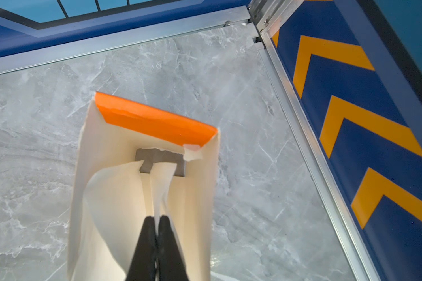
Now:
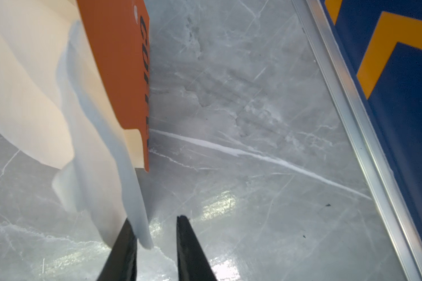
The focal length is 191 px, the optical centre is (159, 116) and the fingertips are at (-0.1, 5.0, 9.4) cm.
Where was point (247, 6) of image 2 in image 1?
[266, 152]
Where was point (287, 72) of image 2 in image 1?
[302, 215]
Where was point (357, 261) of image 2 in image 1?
out of view
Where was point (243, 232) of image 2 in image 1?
out of view
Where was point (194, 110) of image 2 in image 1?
[223, 245]
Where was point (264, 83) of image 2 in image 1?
[283, 223]
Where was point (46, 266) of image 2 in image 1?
out of view
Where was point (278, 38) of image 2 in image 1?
[292, 183]
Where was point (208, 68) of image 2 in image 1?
[235, 204]
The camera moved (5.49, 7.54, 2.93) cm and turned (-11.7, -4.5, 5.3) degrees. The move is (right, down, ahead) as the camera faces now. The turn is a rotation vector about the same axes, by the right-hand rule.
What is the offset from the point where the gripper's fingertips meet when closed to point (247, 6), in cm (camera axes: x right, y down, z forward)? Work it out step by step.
Match in image 1: (266, 152)
Lens distortion: small, but non-square pixels can throw off triangulation
Estimated depth ≈ 17.1 cm
Right of the camera ≈ 7.8 cm
Down from the camera ≈ -9.2 cm
Offset = (right, down, depth) - fingertips = (7.8, -9.2, 17.1) - (-0.1, 5.0, 9.4) = (7.9, -14.2, 7.7) cm
Is that point where the fingertips would close? no
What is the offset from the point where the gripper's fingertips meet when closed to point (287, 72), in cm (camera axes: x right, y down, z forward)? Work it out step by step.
Match in image 1: (302, 215)
Lens distortion: small, but non-square pixels can throw off triangulation
Estimated depth ≈ 16.6 cm
Right of the camera ≈ 11.2 cm
Down from the camera ≈ -3.6 cm
Offset = (right, down, depth) - fingertips = (11.2, -3.6, 16.6) - (-0.1, 5.0, 9.4) = (11.3, -8.6, 7.2) cm
Is that point where the fingertips would close? no
